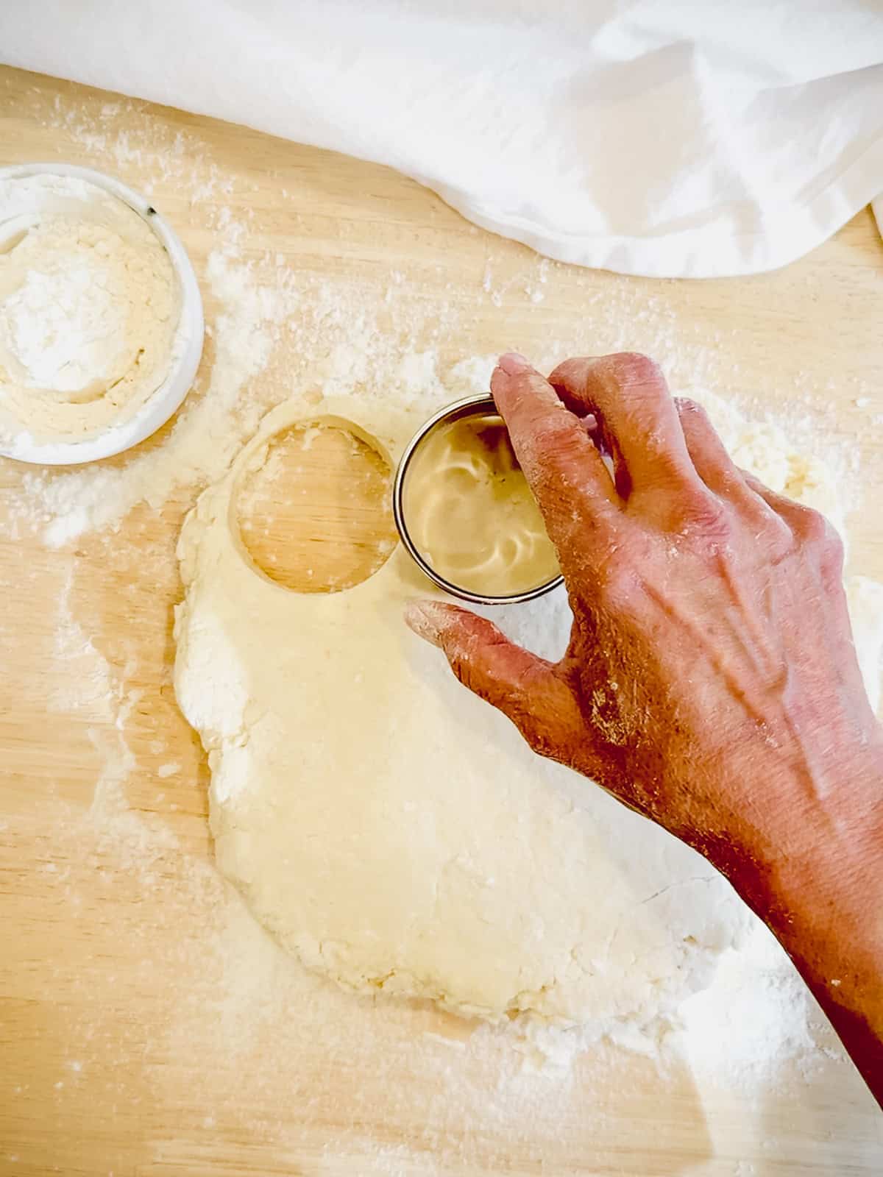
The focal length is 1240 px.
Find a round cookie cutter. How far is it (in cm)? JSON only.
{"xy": [399, 482], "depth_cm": 39.7}
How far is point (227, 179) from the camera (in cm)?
46.0
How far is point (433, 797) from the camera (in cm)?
41.9
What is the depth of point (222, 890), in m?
0.44
